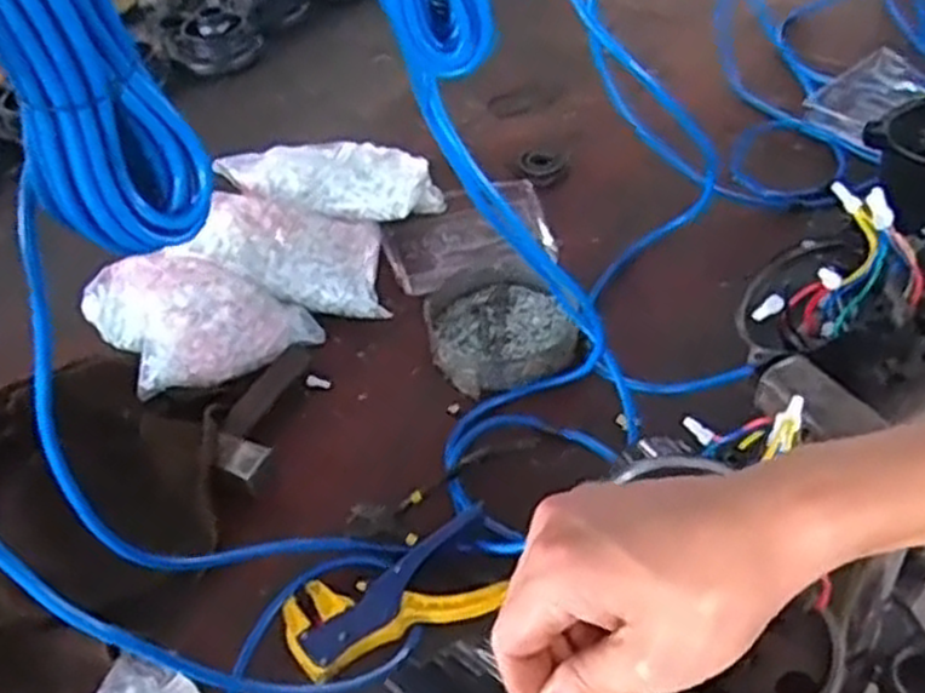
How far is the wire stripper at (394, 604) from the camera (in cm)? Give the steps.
Endpoints: (282, 623), (483, 527)
True size ≈ 16.0 cm
Apparent size = √((483 - 282)² + (623 - 527)²) = 223 px
Focal length ≈ 930 px
Distance = focal length × true size / apparent size = 930 × 16.0 / 223 = 66.7 cm
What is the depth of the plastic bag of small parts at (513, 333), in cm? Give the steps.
Endpoints: (433, 360), (566, 313)
True size ≈ 13.2 cm
Apparent size = √((566 - 433)² + (360 - 313)²) = 141 px
Distance = focal length × true size / apparent size = 930 × 13.2 / 141 = 87.1 cm
